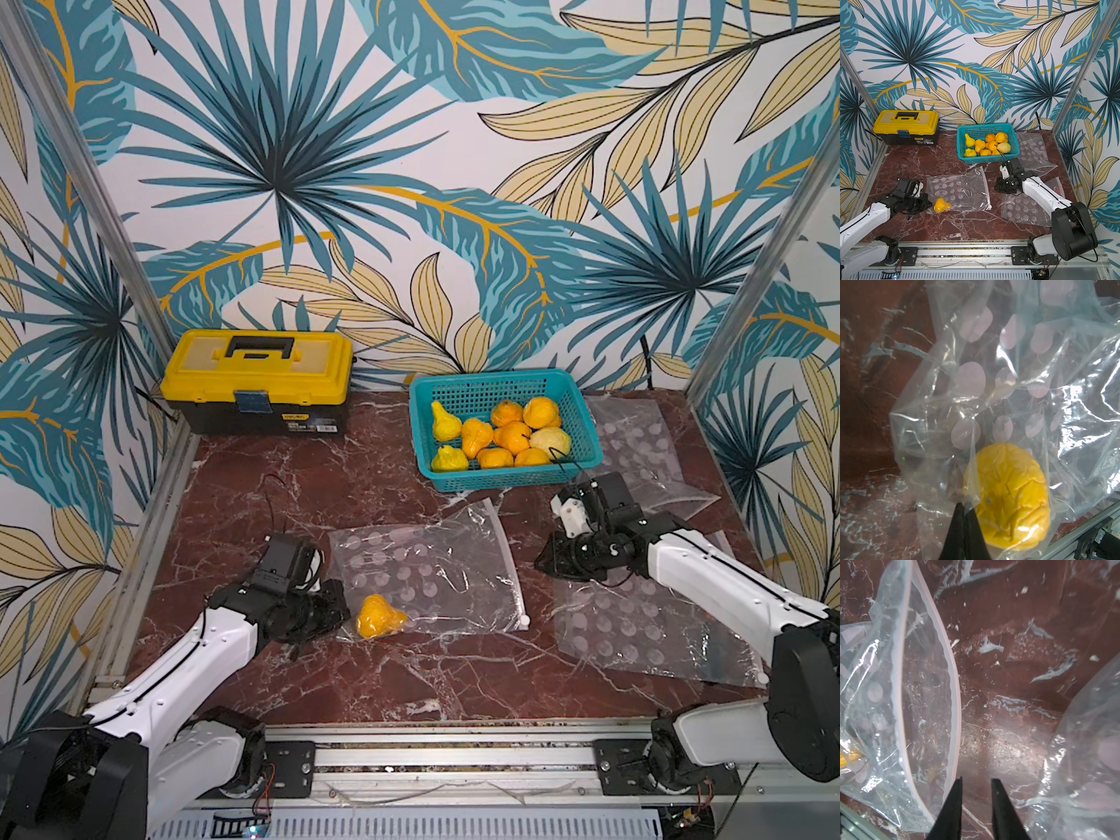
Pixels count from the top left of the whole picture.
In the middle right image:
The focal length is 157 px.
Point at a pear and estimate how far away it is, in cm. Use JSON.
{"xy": [1009, 498], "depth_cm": 10.0}
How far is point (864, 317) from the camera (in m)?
0.08
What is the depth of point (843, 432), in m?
0.09
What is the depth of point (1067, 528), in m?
0.31
